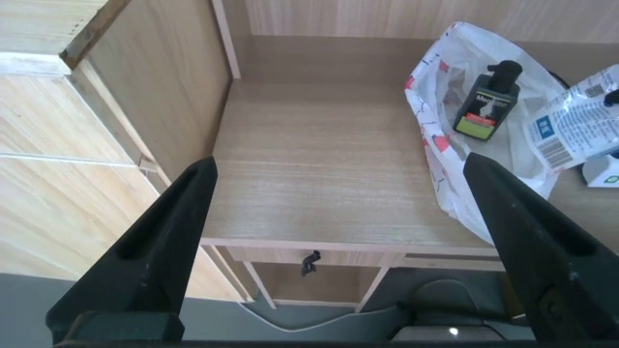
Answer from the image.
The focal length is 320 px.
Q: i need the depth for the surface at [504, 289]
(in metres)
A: Approx. 1.038 m.
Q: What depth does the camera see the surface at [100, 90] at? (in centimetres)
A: Approx. 29.4 cm.
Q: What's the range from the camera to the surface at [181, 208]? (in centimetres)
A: Approx. 9.7 cm.
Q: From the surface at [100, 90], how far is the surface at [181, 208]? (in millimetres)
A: Approx. 265 mm.
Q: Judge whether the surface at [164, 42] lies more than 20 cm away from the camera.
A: Yes.
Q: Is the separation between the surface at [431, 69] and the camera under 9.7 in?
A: No.
